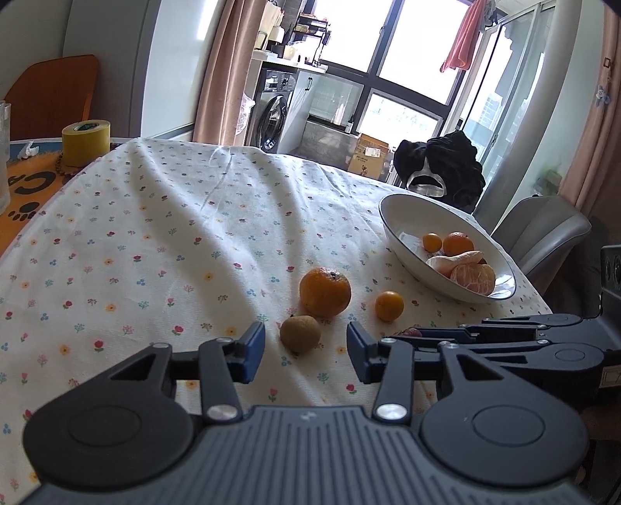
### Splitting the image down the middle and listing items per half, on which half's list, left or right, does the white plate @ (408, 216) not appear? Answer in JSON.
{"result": "left"}

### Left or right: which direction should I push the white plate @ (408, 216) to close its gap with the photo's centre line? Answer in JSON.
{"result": "left"}

